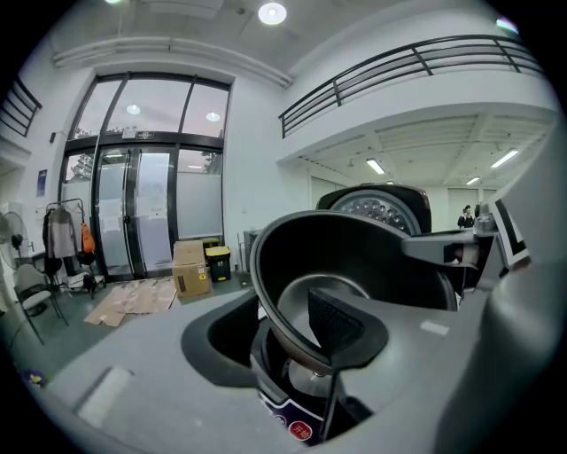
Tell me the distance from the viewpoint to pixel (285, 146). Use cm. Approximately 266.5 centimetres
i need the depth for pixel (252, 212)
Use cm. Approximately 272.7 centimetres
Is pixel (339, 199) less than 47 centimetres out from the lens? Yes
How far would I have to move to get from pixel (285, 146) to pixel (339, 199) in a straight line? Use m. Approximately 2.901 metres
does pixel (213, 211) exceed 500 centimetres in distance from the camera No
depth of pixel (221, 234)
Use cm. Approximately 265.7 centimetres
